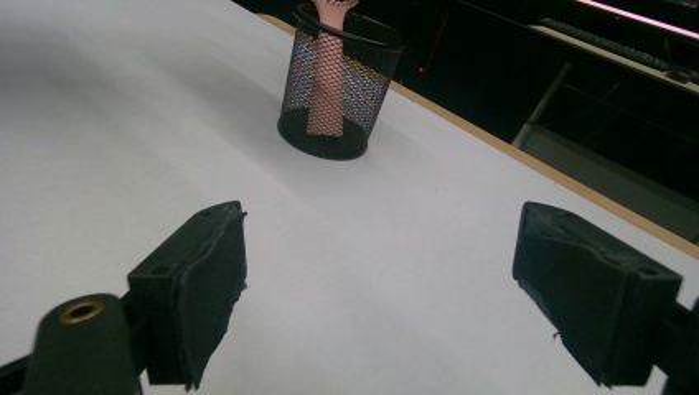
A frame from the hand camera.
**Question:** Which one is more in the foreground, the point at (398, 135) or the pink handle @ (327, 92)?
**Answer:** The pink handle @ (327, 92)

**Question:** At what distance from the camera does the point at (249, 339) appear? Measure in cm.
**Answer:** 15.8 cm

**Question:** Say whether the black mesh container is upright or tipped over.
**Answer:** upright

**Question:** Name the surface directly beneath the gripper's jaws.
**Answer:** a white tabletop

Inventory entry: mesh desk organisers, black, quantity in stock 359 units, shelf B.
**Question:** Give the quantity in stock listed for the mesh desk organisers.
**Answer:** 359 units

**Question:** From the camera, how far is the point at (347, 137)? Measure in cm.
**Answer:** 29.3 cm

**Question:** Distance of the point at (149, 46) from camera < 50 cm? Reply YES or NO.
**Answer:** YES

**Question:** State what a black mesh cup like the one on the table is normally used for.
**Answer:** holding pens and pencils

